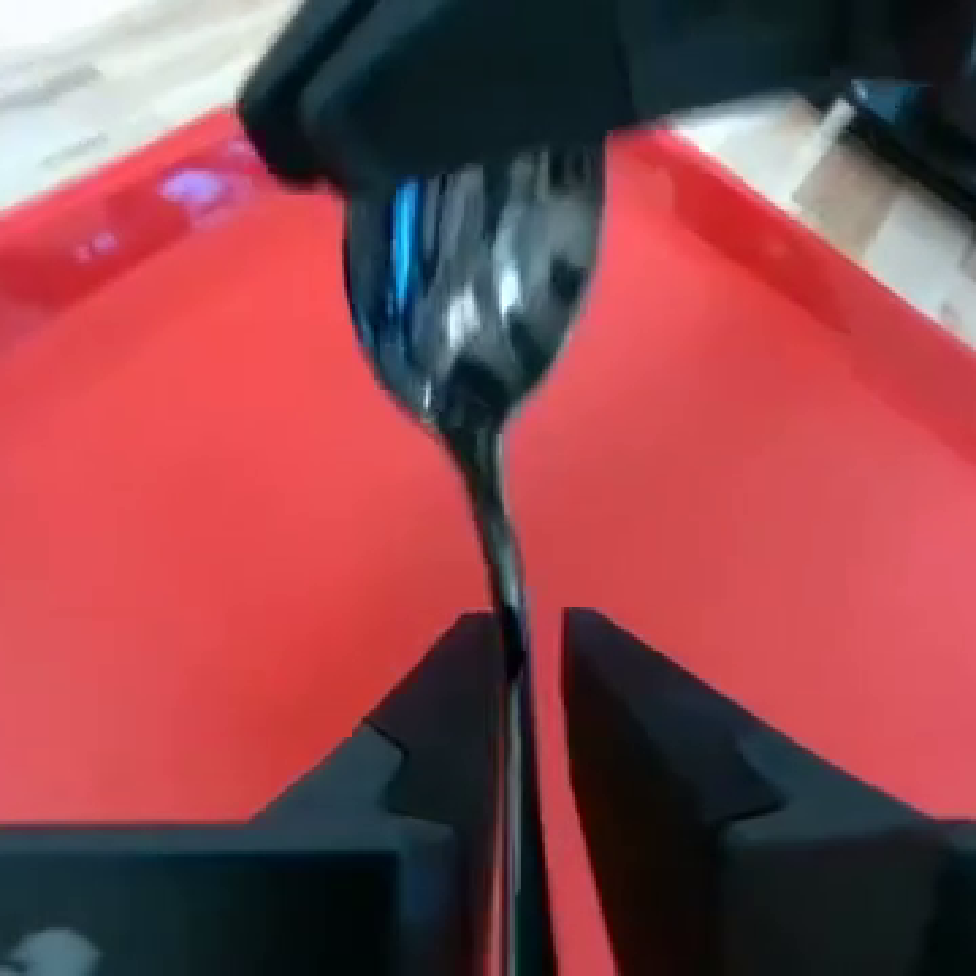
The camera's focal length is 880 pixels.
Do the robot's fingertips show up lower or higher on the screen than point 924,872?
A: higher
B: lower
A

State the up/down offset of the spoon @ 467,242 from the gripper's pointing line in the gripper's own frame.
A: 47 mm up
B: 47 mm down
A

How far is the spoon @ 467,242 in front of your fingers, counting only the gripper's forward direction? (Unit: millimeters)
20 mm

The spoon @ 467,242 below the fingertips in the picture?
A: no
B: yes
A

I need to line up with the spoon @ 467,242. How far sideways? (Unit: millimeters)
8 mm to the left

